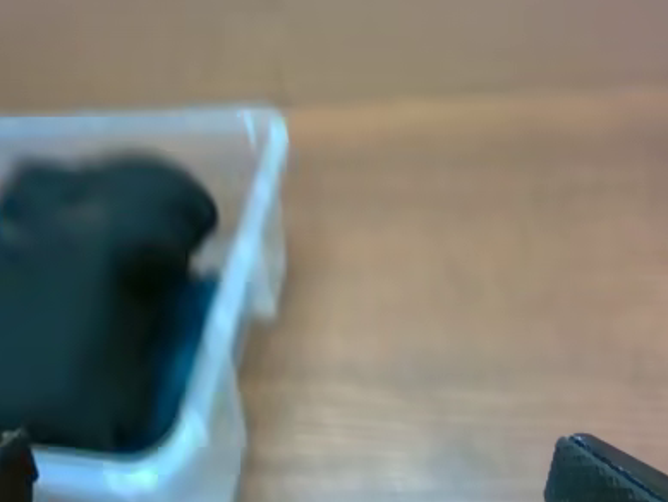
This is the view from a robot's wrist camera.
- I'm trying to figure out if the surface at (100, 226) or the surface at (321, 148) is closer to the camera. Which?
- the surface at (100, 226)
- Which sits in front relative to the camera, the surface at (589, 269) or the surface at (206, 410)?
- the surface at (206, 410)
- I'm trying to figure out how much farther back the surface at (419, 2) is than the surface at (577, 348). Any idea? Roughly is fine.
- 17 centimetres
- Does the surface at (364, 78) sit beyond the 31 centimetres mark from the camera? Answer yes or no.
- yes
